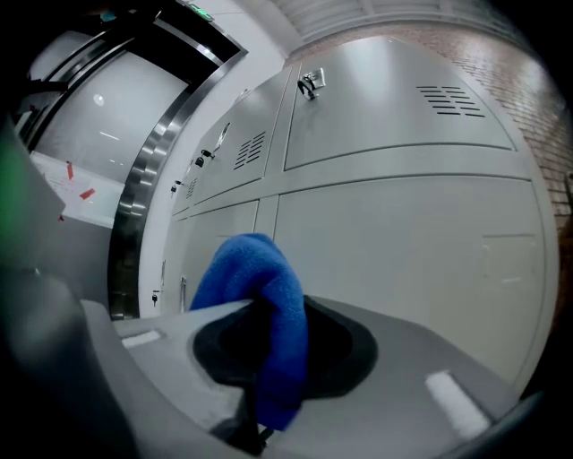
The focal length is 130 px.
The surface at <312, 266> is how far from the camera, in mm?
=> Roughly 108 mm.
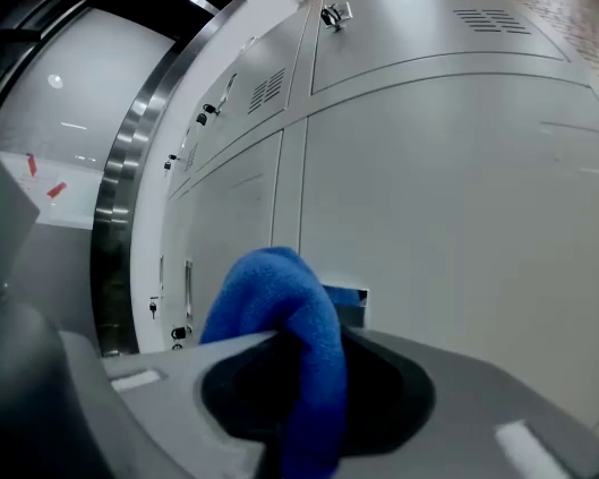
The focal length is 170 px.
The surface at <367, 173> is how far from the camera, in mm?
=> Roughly 103 mm.
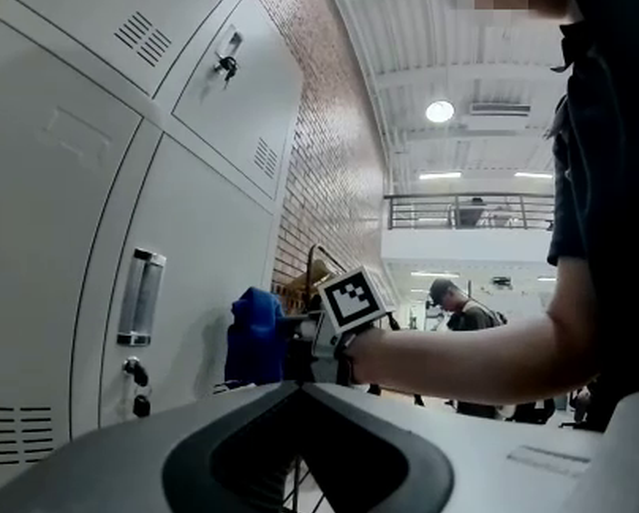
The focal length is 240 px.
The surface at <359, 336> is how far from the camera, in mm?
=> Roughly 278 mm.
